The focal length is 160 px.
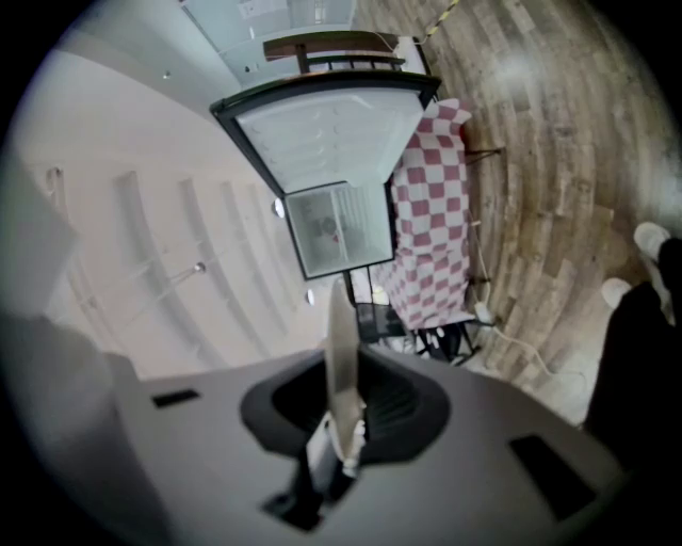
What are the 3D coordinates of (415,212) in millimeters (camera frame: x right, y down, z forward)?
(275, -222, 578)

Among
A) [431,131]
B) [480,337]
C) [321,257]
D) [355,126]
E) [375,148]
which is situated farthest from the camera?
[480,337]

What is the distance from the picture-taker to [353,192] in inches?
31.33

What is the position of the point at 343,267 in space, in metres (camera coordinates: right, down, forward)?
(-0.005, -0.011, 0.733)

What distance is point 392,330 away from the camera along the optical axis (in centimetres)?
139.7

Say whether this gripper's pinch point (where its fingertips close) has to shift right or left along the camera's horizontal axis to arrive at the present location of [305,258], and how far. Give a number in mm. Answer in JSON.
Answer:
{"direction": "left", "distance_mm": 170}

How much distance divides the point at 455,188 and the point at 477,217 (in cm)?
59.3

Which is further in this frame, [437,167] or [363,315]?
[363,315]

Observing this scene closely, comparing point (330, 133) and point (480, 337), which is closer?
point (330, 133)

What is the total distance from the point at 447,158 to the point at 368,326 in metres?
1.325

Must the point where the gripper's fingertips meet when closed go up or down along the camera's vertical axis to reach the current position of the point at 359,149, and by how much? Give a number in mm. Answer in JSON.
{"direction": "up", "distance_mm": 402}

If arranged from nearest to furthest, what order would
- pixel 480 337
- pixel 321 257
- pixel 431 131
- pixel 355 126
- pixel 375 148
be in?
pixel 355 126, pixel 375 148, pixel 431 131, pixel 321 257, pixel 480 337

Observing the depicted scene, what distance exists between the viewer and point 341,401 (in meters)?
0.088

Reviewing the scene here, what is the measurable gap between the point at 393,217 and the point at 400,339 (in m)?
1.240

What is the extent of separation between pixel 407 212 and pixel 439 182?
189mm

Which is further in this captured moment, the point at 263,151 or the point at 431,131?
the point at 431,131

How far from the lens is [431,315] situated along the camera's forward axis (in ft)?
2.703

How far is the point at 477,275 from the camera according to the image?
101.7 cm

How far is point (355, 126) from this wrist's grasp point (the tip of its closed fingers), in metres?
0.443

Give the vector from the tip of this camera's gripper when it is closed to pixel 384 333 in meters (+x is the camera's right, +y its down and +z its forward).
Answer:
(0.375, 0.543, 1.309)

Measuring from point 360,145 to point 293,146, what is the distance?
7.27 inches

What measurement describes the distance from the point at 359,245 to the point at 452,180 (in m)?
0.567

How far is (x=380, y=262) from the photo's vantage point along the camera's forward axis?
29.64 inches

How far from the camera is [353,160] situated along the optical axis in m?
0.450

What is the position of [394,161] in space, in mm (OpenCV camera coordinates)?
(151, -326, 418)

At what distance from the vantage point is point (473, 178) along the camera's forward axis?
832 mm

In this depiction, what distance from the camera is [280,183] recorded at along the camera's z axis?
1.567ft
